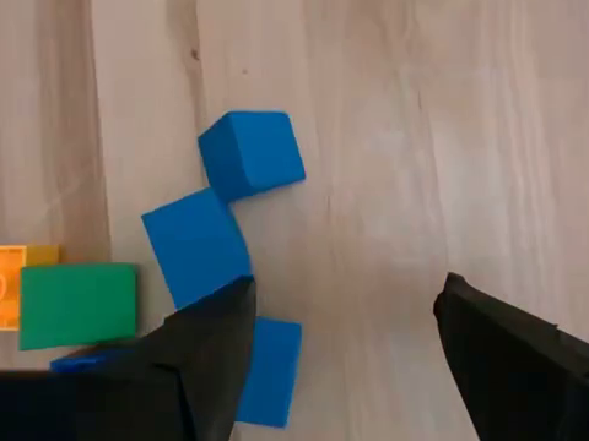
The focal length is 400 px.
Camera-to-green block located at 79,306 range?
14.7 cm

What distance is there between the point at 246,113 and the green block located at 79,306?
9.3 cm

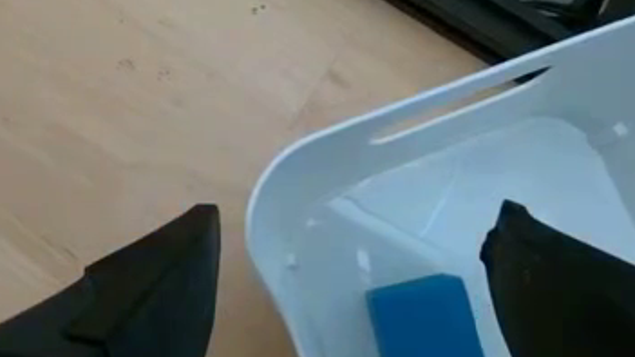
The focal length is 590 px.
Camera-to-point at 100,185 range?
22.1 cm

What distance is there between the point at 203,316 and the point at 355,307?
13.3 cm

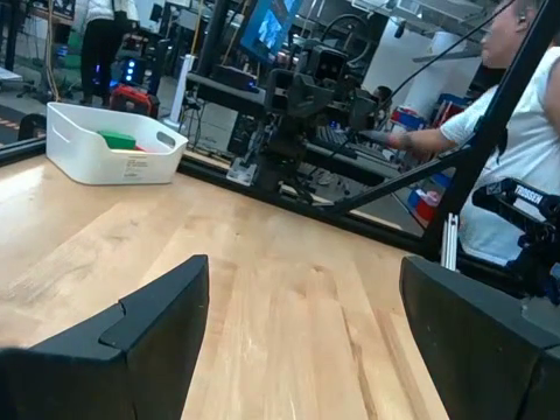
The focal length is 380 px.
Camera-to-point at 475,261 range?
80.4 cm

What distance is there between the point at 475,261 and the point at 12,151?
86.5 cm

